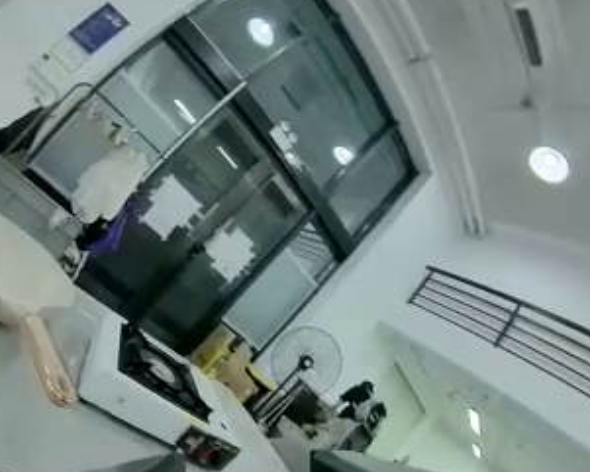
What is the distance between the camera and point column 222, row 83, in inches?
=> 117.0in
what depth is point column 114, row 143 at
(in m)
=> 2.272m
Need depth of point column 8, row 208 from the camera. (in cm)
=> 155.3cm
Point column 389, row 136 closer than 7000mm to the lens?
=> yes
